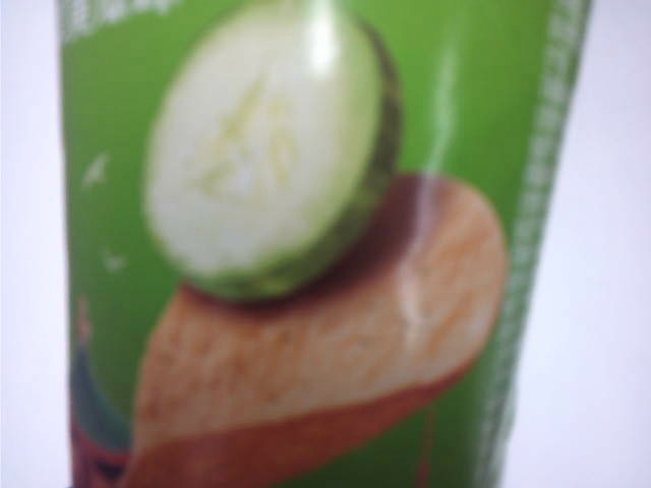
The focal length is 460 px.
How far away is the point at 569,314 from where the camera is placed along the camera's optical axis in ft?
0.841

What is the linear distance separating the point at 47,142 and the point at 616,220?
340 millimetres

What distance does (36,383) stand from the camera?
0.279 meters

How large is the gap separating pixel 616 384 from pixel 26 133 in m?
0.376

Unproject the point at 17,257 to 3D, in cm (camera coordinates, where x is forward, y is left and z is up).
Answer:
(28.5, 19.4, -0.8)

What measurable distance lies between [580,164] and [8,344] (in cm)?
35.3

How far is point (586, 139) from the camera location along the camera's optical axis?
0.261 metres

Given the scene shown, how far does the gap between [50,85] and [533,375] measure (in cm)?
33.7

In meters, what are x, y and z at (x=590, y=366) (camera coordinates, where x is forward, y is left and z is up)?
(0.253, -0.140, -0.066)

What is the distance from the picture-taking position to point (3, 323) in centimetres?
28.3

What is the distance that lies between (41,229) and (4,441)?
13.0 cm

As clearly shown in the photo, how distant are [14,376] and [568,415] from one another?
322 millimetres

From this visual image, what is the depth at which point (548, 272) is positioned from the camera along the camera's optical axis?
0.849 ft

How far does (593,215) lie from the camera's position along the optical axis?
259 mm

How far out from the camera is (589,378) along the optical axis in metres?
0.253

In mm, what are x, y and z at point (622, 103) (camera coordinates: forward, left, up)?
(260, -162, 80)

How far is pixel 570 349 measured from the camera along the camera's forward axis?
255mm

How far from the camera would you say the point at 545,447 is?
0.830ft
